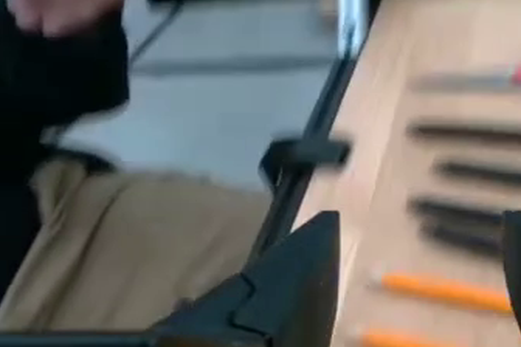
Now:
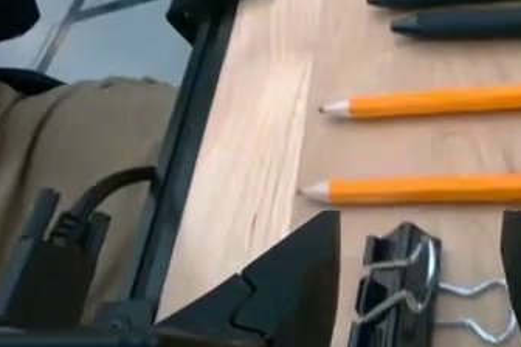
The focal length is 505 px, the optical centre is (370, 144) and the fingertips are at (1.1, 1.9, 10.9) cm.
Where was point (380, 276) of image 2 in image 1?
out of view
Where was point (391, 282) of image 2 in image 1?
out of view
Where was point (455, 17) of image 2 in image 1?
[463, 229]
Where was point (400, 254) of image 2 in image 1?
out of view
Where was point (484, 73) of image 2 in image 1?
[475, 276]
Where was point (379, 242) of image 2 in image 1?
out of view
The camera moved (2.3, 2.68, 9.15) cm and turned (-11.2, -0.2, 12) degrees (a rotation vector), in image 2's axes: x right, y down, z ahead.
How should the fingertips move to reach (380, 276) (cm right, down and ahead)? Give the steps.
Match in image 1: out of view, so can't triangulate
Depth ≈ 13.1 cm
Right of the camera = (x - centre x) × depth / focal length = (380 - 370) × 13.1 / 505 = 0.3 cm
Down from the camera = (y - centre y) × depth / focal length = (276 - 144) × 13.1 / 505 = 3.4 cm
From the fingertips = (right, down, depth) - fingertips = (0.3, 3.4, 13.1) - (1.1, 1.9, 10.9) = (-0.8, 1.5, 2.2) cm
Would closing now pinch that exact spot? no
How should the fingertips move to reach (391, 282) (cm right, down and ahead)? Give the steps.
Match in image 1: out of view, so can't triangulate
Depth ≈ 12.7 cm
Right of the camera = (x - centre x) × depth / focal length = (391 - 370) × 12.7 / 505 = 0.5 cm
Down from the camera = (y - centre y) × depth / focal length = (282 - 144) × 12.7 / 505 = 3.5 cm
From the fingertips = (right, down, depth) - fingertips = (0.5, 3.5, 12.7) - (1.1, 1.9, 10.9) = (-0.6, 1.6, 1.8) cm
Would closing now pinch that exact spot? no
